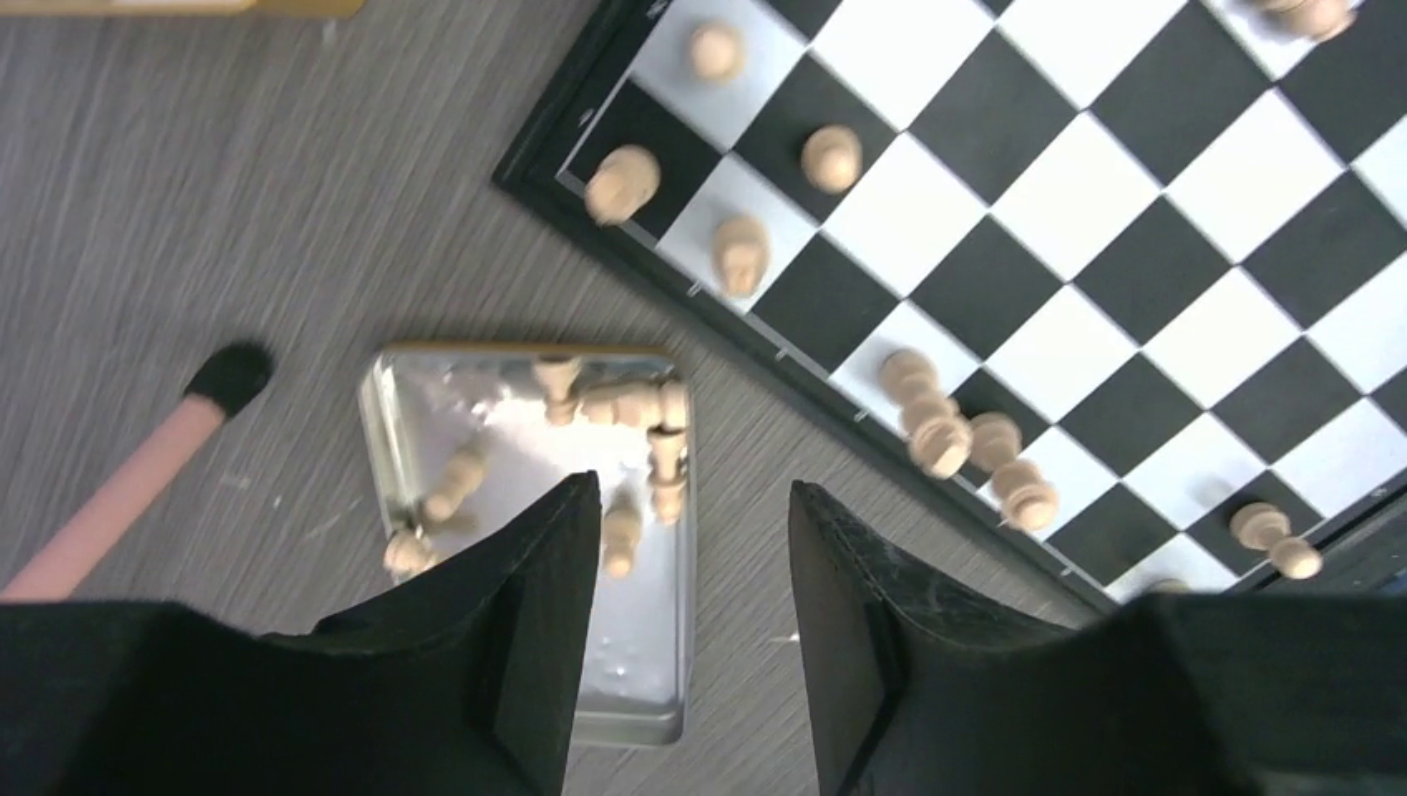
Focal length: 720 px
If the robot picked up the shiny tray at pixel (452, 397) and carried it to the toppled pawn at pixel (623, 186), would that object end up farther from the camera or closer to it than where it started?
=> closer
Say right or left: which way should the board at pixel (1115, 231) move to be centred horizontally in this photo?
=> left
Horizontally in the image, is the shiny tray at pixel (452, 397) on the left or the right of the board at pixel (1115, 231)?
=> left
